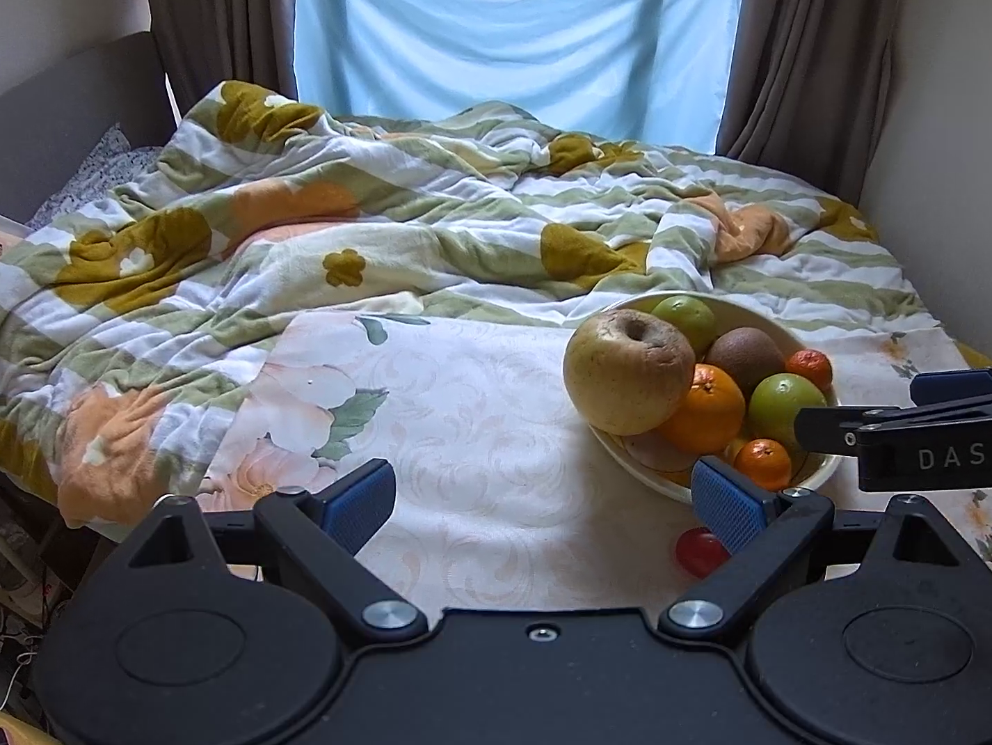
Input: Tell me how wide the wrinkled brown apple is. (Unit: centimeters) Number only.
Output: 6.5
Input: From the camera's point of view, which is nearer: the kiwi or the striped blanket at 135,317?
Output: kiwi
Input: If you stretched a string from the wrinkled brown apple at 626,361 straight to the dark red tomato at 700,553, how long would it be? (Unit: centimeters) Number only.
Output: 11.0
